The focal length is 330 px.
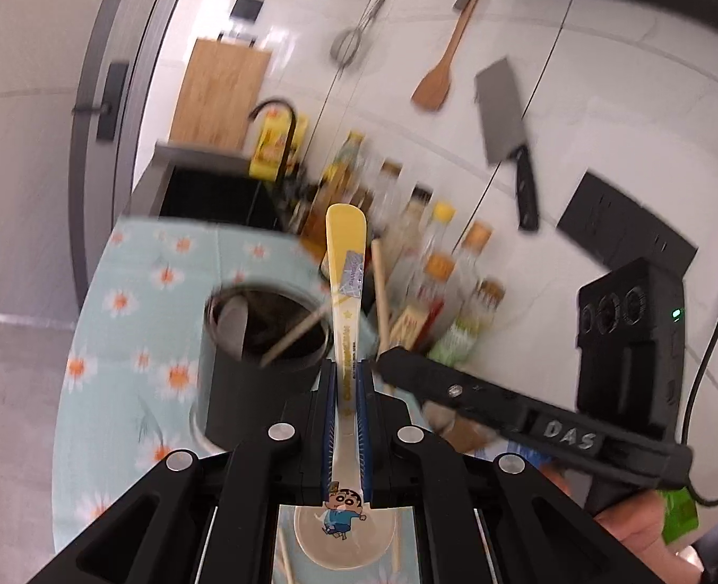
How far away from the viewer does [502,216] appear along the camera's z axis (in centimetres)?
43.2

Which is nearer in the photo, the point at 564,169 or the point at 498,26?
the point at 564,169

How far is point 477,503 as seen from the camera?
6.4 cm

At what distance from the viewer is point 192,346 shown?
0.387 metres

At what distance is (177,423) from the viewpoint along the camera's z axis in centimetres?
29.4

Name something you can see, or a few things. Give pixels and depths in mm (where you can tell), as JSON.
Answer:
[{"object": "black utensil cup", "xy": [255, 357]}, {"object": "cleaver", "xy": [505, 130], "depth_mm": 405}, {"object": "black sink", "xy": [209, 193], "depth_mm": 958}, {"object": "yellow-and-white cartoon spoon", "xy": [345, 273], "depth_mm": 129}]

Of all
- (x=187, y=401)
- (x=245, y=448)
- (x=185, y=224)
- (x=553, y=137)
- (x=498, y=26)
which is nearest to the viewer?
(x=245, y=448)

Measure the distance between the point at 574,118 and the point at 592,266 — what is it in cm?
20.0

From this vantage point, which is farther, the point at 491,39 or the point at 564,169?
the point at 491,39

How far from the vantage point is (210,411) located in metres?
0.253

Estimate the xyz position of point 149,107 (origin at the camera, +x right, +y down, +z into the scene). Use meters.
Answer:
(-0.664, -0.590, 0.767)

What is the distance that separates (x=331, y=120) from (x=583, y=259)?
2.876ft

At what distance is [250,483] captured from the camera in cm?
6.0

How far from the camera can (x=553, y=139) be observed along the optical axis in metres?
0.352

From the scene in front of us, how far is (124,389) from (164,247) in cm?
31.5

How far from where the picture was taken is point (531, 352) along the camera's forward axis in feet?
1.252

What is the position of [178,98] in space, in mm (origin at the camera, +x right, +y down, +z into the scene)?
(-554, -600, 773)

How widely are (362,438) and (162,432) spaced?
30.4cm
